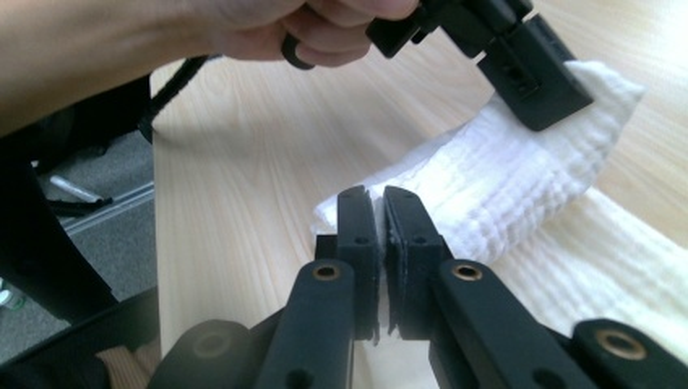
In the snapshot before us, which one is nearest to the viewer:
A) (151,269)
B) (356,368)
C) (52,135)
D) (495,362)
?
(495,362)

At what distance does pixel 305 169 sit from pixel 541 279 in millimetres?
154

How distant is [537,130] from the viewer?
5.60 inches

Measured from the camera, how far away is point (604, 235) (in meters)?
0.17

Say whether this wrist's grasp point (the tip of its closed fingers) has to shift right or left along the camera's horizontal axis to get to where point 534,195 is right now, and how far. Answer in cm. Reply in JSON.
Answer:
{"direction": "right", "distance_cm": 6.4}

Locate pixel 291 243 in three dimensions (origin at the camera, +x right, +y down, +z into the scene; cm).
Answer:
(-3.0, 2.9, 20.6)

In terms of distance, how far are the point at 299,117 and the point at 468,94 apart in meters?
0.13

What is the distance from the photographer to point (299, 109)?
0.963 ft

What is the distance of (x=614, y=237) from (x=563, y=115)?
0.08m

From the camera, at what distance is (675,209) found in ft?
0.57

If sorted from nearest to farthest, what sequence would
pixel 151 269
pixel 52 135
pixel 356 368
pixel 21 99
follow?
pixel 356 368 → pixel 21 99 → pixel 52 135 → pixel 151 269

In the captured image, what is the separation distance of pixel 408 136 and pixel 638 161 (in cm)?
13.3

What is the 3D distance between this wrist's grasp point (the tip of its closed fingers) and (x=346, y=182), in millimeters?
118

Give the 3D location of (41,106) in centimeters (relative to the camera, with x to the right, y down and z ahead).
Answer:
(-19.5, -5.7, 22.6)

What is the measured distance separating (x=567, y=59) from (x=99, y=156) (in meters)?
1.75

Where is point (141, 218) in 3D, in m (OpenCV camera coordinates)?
(-0.685, 0.082, 1.194)

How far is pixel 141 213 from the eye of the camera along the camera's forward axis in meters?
1.21

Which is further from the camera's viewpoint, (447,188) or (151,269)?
(151,269)

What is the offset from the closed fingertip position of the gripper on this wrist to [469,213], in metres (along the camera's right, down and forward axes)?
(0.036, 0.000, 0.012)

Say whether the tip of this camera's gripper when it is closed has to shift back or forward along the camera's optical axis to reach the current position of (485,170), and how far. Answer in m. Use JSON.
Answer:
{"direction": "forward", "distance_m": 0.024}

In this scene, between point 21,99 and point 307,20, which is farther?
point 21,99

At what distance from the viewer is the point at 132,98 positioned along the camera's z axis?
1.27 metres

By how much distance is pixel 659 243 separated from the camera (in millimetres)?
165

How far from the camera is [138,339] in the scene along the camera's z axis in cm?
34.3

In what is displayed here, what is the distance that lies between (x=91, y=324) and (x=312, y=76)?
1.142ft

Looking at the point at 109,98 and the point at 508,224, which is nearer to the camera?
the point at 508,224

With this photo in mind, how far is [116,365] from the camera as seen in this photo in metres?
0.27
